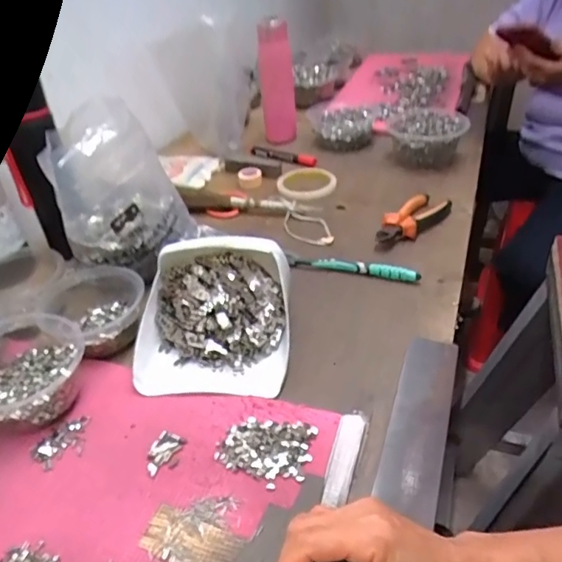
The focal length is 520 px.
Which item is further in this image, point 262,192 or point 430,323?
point 262,192

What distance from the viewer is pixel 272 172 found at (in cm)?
87.9

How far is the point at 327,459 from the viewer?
425mm

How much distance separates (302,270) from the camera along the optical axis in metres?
0.661

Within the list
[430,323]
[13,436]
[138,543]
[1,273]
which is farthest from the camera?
[1,273]

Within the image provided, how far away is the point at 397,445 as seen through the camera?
1.426ft

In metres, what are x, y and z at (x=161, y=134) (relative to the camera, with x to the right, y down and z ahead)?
(-0.241, -0.294, 1.038)

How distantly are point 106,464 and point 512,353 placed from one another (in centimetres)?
66.7

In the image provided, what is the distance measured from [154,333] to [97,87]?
0.620 m

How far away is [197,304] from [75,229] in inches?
7.25

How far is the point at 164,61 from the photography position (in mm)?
908

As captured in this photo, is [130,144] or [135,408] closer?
[135,408]

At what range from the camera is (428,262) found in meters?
0.647

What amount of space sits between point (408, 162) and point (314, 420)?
0.580m

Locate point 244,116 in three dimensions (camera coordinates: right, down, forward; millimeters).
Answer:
(-71, -321, 1008)

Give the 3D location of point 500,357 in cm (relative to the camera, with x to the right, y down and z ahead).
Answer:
(37.9, 13.2, 89.3)

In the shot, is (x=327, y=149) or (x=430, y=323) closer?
(x=430, y=323)

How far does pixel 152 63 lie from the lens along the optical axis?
0.909 metres

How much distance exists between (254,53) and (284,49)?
63 mm

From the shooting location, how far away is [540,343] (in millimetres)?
820

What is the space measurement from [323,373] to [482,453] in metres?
0.772

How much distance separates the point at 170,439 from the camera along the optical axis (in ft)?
1.480

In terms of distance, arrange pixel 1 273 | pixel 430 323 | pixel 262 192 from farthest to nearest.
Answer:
pixel 262 192 → pixel 1 273 → pixel 430 323
